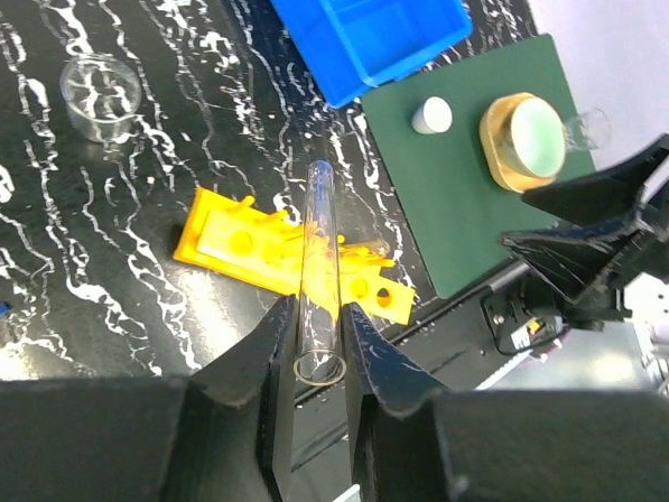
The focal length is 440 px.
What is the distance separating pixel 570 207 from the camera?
398 mm

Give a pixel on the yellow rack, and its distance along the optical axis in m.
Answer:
(237, 241), 0.379 m

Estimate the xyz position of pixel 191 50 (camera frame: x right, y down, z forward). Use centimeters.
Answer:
(-15.4, -21.4, 46.2)

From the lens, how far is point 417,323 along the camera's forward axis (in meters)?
0.586

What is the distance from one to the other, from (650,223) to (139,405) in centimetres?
33.2

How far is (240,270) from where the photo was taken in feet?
1.463

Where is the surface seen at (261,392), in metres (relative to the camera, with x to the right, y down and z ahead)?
(-0.011, 0.022, 0.068)

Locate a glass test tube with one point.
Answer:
(321,247)

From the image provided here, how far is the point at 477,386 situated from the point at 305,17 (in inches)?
20.83

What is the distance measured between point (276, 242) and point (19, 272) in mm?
226

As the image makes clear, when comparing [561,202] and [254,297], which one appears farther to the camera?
[254,297]

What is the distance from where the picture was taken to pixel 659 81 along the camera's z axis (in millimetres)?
697

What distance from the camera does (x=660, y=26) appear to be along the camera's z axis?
0.669m

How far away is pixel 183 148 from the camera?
45.1 centimetres

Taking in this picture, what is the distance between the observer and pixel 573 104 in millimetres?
786

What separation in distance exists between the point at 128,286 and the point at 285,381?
0.372 metres

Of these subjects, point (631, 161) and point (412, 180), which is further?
point (412, 180)

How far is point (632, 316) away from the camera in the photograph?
21.12 inches
